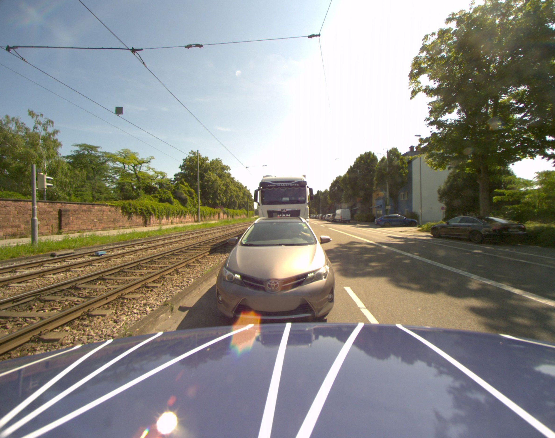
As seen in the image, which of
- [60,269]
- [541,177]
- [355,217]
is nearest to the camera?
[60,269]

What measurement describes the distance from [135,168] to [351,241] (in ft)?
147

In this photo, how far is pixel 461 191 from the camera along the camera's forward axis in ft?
60.2

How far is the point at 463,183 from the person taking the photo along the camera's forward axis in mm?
18104

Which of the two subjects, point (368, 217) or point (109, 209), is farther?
point (368, 217)

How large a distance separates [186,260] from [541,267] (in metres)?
11.8

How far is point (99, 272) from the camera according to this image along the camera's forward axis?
6.62 metres

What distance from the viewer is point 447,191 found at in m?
19.2

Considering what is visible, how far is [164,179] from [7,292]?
4548cm

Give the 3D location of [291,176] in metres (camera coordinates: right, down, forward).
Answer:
(0.79, -2.38, 11.86)

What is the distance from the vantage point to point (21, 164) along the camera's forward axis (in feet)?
99.4

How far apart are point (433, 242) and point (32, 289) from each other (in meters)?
16.3

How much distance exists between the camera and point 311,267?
3145mm

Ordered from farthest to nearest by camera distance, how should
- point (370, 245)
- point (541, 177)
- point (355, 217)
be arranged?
point (355, 217) → point (541, 177) → point (370, 245)

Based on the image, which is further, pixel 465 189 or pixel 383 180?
pixel 383 180

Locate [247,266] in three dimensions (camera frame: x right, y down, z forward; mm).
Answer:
(-425, 695, 3163)

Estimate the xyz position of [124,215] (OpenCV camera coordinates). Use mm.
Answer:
(-13277, -282, 19426)

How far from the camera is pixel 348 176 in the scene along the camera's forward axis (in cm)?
4268

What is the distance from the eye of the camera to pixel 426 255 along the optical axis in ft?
25.7

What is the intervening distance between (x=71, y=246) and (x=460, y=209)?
27483 millimetres

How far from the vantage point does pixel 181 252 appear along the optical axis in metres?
9.59

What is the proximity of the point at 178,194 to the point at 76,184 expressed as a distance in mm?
13109

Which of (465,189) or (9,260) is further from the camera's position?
(465,189)
